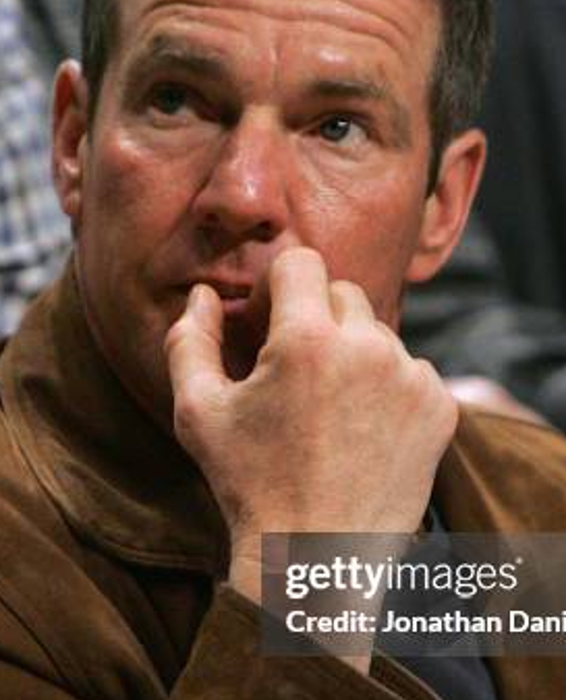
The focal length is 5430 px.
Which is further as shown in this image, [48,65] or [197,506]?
[48,65]

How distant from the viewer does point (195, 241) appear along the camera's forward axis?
3.85m

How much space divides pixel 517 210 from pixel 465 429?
2760 millimetres

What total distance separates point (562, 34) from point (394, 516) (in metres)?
3.59

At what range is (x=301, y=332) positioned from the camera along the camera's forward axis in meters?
3.63

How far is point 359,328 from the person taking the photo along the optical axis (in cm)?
368

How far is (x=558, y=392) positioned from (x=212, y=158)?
2.57m

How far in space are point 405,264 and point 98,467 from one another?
1.21ft

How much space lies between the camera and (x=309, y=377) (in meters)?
3.62

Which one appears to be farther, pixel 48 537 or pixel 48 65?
pixel 48 65

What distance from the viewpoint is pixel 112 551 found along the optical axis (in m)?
3.79

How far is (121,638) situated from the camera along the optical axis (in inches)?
146

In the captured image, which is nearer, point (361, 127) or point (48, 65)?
point (361, 127)

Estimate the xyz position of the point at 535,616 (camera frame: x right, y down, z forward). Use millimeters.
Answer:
(193, 203, 4144)

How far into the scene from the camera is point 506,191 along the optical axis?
7.17 m

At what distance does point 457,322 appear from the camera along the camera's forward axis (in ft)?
21.7

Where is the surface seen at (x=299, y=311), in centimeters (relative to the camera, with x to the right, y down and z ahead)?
(1, -3, 365)

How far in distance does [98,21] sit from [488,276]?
105 inches

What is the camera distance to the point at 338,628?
349 centimetres

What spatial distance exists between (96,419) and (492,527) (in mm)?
446

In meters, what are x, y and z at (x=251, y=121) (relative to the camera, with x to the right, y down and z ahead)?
(-0.02, -0.16, 3.85)
